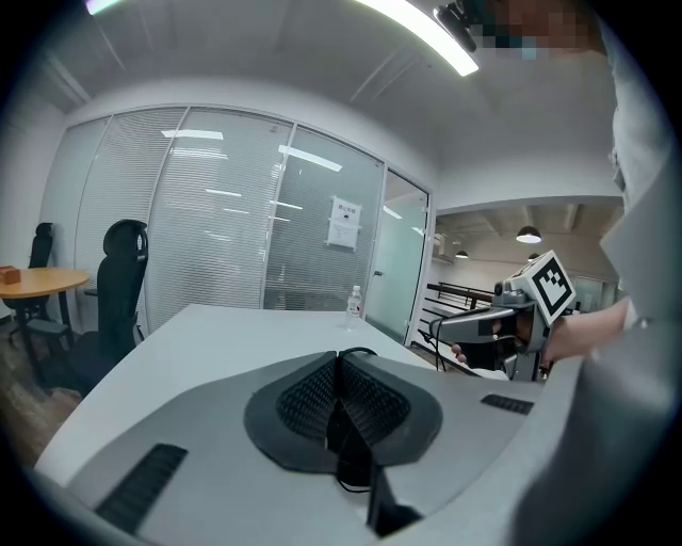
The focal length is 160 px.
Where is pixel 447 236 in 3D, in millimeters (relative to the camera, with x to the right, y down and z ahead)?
(3156, -1065, 4076)

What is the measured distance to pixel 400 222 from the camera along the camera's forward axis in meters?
2.02

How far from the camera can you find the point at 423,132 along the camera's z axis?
1.90 meters

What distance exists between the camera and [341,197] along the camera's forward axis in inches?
58.85

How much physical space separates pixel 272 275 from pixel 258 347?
898 millimetres

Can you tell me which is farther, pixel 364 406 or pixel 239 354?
pixel 239 354

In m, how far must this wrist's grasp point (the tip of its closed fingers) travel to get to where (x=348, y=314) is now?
0.67

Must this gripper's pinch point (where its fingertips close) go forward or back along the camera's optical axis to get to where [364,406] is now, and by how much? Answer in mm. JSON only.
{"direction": "back", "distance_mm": 38}

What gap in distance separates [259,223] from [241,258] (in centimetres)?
32.5

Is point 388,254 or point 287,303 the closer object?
point 287,303

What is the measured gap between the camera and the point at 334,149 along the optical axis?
139.5cm

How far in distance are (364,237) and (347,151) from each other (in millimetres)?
940

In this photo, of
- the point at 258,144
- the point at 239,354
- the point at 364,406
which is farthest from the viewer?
the point at 258,144

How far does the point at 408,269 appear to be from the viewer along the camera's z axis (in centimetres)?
214.5

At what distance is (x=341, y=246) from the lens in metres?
1.55

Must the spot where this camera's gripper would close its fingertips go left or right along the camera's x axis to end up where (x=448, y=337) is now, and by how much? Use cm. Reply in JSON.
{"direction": "right", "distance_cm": 12.3}

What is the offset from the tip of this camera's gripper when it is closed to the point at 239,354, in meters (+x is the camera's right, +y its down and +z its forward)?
(-0.319, 0.205, 0.317)

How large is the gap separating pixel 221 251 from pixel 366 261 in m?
1.37

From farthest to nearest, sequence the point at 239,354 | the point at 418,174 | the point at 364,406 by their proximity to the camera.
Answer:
the point at 418,174
the point at 239,354
the point at 364,406

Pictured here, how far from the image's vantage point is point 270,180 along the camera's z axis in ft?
3.94

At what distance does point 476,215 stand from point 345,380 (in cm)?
416.6

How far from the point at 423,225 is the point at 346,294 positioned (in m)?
1.53

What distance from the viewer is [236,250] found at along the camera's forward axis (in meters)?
1.16

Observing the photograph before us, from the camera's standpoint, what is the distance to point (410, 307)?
2145 millimetres

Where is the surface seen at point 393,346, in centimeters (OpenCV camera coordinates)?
(24.6, 32.5, 65.4)

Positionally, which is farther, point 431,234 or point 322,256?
point 431,234

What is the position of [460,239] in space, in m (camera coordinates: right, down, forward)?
(3.497, -0.955, 3.877)
